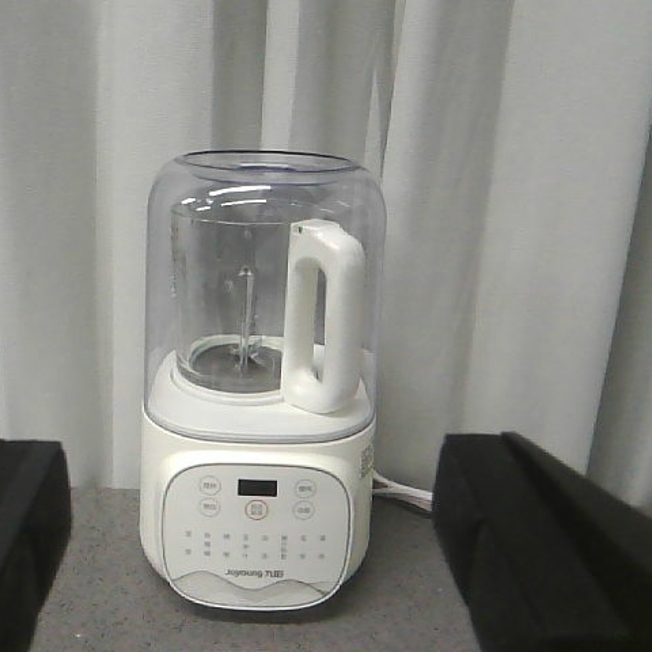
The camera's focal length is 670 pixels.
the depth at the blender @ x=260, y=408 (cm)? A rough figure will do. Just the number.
54
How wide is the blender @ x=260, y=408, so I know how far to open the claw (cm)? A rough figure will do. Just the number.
20
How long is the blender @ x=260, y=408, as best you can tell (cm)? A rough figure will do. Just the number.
38
